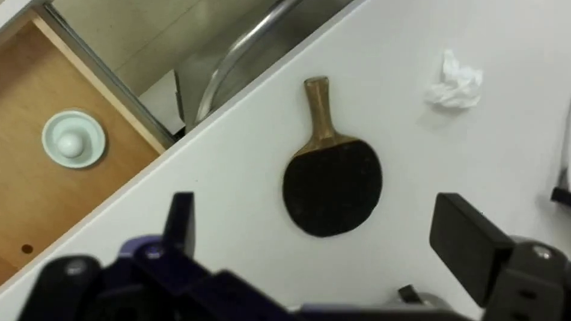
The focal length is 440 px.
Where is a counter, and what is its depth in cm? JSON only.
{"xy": [227, 206], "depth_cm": 66.5}
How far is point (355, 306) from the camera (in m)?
0.74
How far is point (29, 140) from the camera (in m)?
0.73
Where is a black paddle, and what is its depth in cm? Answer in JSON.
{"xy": [332, 187], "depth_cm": 65.2}
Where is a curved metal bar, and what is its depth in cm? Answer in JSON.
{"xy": [262, 26], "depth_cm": 68.5}
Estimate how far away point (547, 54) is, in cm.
61.3
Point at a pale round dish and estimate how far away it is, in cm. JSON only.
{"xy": [97, 142], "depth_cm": 74.6}
